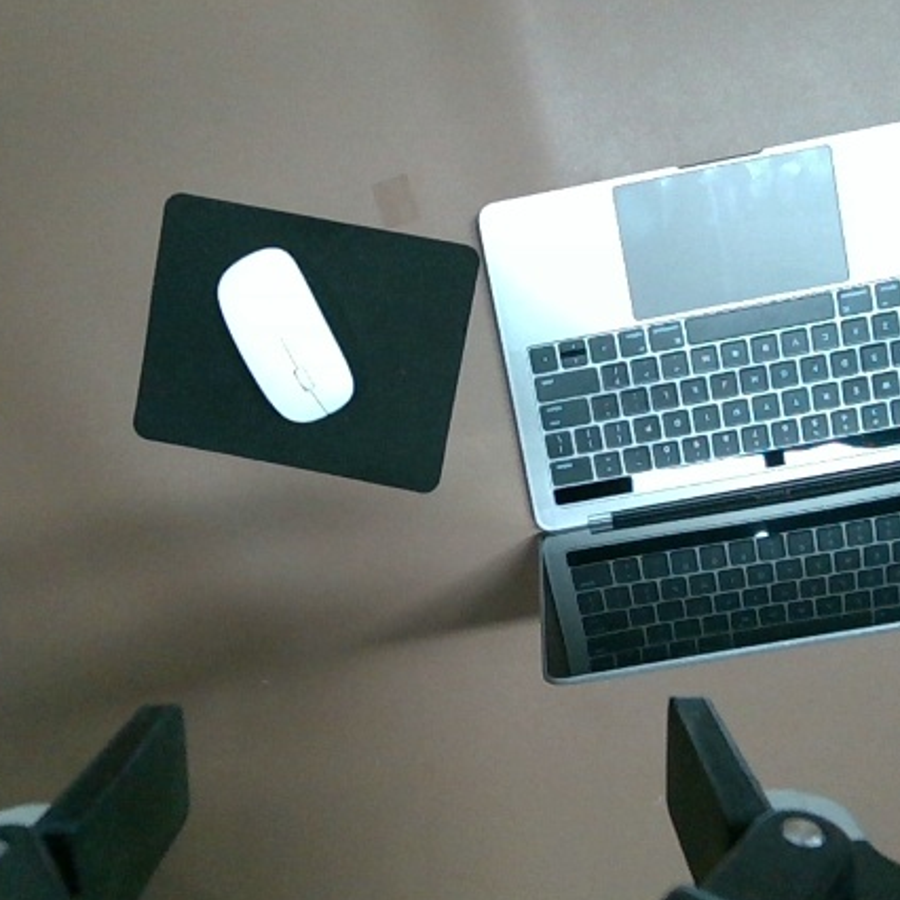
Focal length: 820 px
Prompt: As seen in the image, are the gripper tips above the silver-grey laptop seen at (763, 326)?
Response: No.

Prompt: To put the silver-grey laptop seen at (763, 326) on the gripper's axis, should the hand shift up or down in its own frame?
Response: Up.

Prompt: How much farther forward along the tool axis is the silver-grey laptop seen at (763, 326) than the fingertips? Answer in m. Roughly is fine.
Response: 0.35 meters.

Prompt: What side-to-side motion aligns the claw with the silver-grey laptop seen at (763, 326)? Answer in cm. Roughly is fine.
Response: Right 18 centimeters.

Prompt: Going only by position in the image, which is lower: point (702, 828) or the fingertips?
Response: Point (702, 828).

